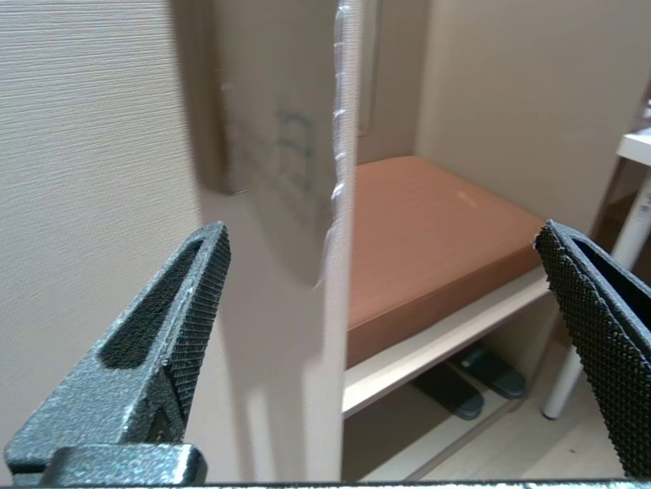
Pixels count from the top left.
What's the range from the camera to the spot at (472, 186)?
0.969m
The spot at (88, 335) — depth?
0.225m
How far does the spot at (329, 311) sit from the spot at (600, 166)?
0.664m
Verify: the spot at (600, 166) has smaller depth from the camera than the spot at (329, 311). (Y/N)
N
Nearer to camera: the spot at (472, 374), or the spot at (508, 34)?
the spot at (508, 34)
